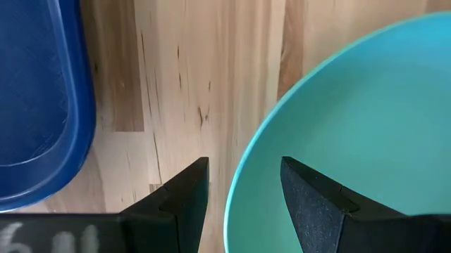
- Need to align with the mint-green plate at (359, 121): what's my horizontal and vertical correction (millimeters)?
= right 87, up 3
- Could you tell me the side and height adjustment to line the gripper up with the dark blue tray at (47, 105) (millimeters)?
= left 119, up 22
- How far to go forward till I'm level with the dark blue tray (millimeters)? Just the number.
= 36
